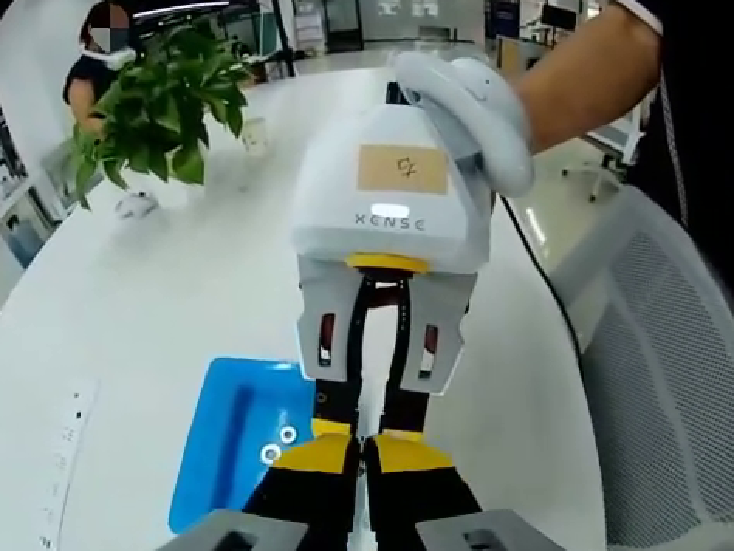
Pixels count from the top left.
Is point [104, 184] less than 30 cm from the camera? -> No.
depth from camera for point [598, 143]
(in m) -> Approx. 1.490 m.
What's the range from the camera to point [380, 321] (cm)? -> Approx. 35.2 cm.
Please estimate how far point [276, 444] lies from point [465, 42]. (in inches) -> Approx. 263.1 in.
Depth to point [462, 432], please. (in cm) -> Approx. 25.7 cm.
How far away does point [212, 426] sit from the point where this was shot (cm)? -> Approx. 24.5 cm.
